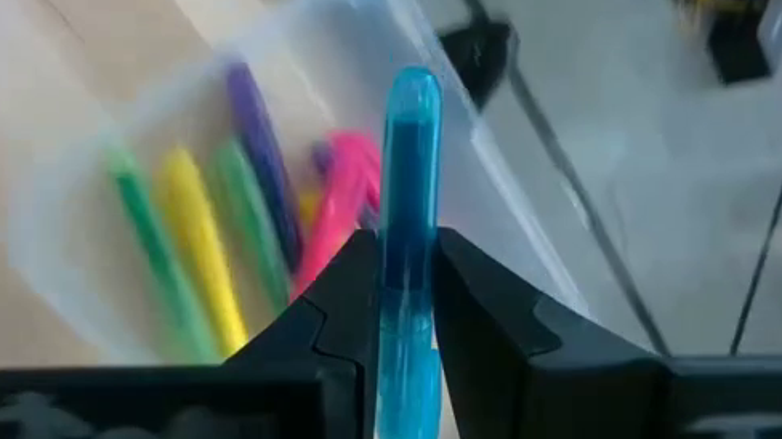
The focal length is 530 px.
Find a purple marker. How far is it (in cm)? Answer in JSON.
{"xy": [250, 117], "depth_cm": 19.6}
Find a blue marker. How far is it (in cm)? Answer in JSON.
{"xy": [407, 364], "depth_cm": 10.0}
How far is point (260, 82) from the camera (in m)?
0.199
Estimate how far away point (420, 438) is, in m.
0.108
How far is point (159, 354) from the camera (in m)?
0.171
